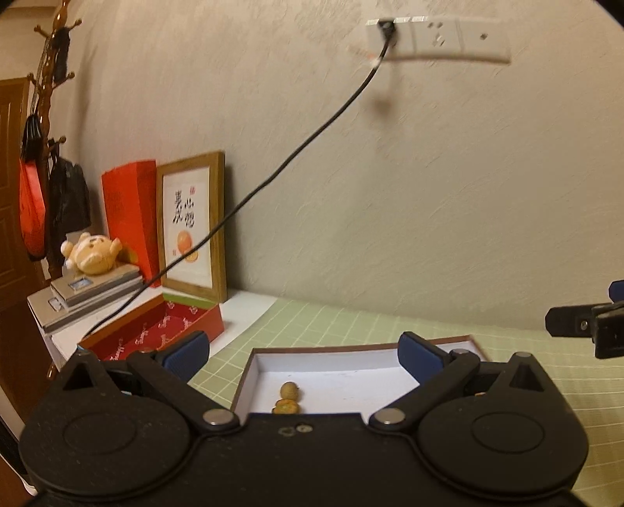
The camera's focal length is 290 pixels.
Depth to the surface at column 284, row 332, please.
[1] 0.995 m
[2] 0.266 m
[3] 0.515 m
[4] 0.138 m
3
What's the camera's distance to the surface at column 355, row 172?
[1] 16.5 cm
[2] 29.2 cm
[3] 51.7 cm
3
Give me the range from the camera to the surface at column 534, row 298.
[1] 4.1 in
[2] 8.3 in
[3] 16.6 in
3
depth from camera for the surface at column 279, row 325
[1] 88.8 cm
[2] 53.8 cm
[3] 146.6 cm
2
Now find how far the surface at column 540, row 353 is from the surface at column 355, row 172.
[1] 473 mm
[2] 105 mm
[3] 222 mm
1
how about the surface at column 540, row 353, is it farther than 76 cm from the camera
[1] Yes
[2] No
2
